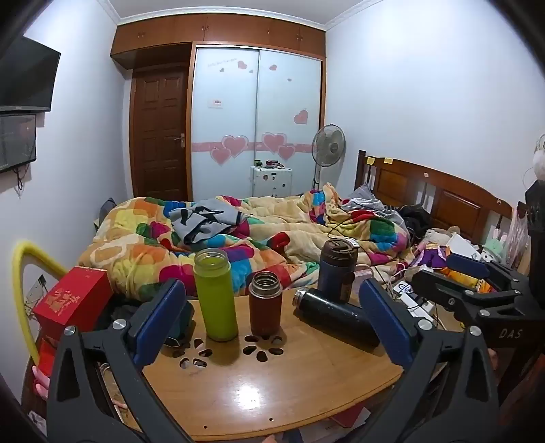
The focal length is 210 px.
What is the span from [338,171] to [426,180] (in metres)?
1.144

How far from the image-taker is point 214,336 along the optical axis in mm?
342

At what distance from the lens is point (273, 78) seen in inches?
77.14

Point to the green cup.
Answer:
(215, 294)

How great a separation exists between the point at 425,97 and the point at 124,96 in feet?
10.761

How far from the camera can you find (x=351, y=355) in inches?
12.53

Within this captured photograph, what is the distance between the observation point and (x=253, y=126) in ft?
6.981

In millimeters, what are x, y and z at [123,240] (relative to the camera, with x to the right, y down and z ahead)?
(-572, 77, 652)

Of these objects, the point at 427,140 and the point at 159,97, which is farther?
the point at 159,97

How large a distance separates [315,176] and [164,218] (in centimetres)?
170.7

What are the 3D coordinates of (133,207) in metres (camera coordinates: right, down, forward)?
(-0.760, -0.071, 0.961)

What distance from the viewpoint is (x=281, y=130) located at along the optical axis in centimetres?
222.0

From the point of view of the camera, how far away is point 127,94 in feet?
6.289

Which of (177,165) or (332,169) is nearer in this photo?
(332,169)

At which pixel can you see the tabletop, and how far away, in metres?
(273, 392), 0.250 metres

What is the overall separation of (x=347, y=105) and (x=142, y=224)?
2.074m

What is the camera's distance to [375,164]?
5.118 feet

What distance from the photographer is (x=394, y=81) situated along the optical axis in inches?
46.31

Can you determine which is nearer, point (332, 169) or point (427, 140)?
point (427, 140)
